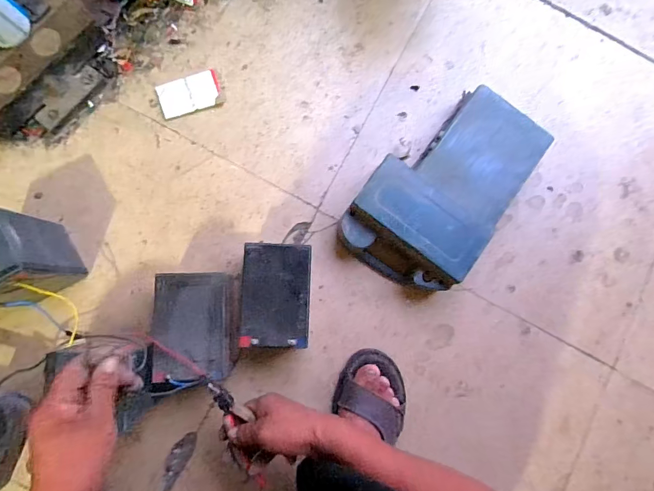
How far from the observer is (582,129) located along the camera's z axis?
0.720 metres

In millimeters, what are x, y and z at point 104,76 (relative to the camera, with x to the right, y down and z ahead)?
(-381, -289, 645)

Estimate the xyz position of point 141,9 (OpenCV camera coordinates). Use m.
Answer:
(-0.328, -0.417, 0.667)

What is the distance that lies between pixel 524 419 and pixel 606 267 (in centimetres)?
31.5

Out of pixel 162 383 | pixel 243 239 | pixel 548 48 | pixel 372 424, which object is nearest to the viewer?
pixel 162 383

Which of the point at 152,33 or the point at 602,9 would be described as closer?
the point at 152,33

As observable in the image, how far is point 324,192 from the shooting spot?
662 mm

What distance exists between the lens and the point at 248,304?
53.7 centimetres

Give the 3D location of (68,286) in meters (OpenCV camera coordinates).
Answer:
(-0.407, 0.064, 0.594)

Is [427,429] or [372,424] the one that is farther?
[427,429]

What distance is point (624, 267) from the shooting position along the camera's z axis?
0.699 m

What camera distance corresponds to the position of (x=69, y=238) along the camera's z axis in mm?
604

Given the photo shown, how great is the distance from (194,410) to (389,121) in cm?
59.2

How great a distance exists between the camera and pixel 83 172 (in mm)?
629

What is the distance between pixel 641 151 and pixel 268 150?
2.248 feet

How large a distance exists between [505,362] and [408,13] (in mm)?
668

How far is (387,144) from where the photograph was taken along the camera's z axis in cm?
67.6

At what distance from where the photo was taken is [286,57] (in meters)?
0.682

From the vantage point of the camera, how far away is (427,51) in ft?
2.335

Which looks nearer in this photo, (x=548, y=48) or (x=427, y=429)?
(x=427, y=429)

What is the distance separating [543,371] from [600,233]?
27.8cm

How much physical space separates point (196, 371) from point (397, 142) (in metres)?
0.496

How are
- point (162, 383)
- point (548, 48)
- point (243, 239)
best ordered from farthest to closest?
point (548, 48), point (243, 239), point (162, 383)
